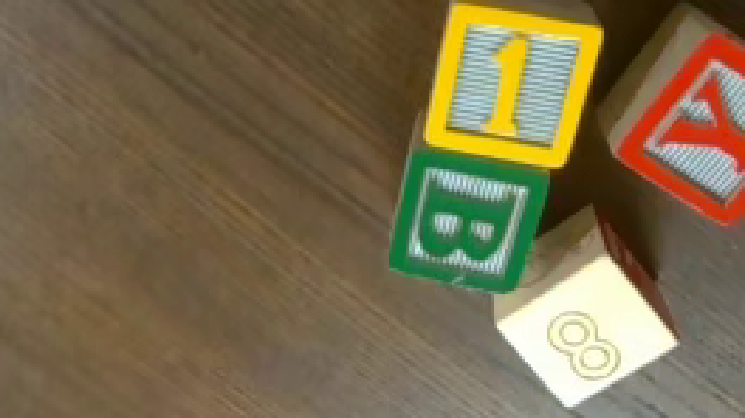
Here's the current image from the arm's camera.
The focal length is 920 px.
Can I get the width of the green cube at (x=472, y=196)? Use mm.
It's about 30 mm across.

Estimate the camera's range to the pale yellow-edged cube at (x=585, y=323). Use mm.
It's 207 mm away.

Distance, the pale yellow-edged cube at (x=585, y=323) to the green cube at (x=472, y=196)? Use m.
Looks like 0.040 m.

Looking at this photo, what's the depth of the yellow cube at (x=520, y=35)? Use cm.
18.0 cm from the camera.

